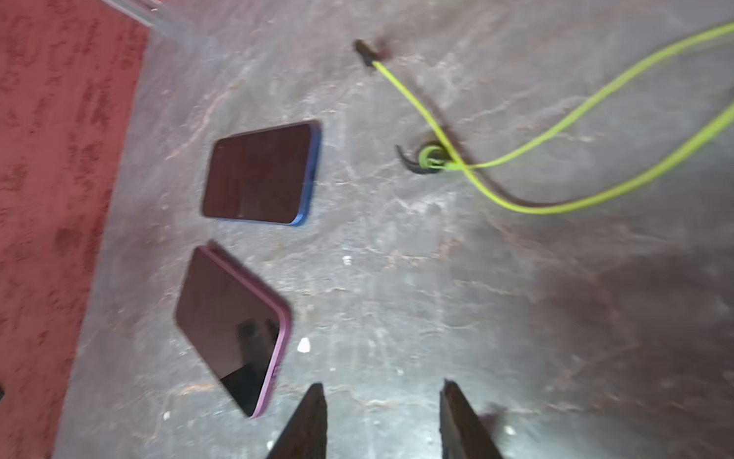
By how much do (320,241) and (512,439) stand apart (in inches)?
5.66

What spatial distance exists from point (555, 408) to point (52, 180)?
0.719 m

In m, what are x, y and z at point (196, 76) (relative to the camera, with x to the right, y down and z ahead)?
(-0.214, -0.180, 0.417)

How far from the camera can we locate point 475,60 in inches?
6.64

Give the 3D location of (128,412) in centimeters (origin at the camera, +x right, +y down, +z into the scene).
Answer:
(-25.0, 17.9, 36.4)

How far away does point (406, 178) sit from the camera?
0.185 m

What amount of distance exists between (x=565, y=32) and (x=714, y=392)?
0.136 meters

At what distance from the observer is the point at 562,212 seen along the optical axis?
132mm

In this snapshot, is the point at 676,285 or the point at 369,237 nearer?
the point at 676,285

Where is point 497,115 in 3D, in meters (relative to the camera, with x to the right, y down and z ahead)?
(0.063, -0.051, 0.156)

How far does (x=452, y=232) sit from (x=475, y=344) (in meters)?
0.049

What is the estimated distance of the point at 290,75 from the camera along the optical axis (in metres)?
0.279

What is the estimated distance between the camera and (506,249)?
0.144 m

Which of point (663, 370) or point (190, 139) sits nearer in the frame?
point (663, 370)

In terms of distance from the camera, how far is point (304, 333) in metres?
0.216

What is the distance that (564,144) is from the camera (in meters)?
0.135

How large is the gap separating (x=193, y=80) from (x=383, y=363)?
0.412 metres

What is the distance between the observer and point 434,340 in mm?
159

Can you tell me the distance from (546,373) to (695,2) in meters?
0.139

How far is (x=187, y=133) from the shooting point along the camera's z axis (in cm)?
40.0

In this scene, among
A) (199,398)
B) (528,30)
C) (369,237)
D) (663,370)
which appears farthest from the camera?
(199,398)

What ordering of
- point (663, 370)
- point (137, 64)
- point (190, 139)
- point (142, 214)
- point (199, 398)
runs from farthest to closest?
1. point (137, 64)
2. point (142, 214)
3. point (190, 139)
4. point (199, 398)
5. point (663, 370)

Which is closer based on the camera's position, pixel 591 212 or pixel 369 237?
pixel 591 212
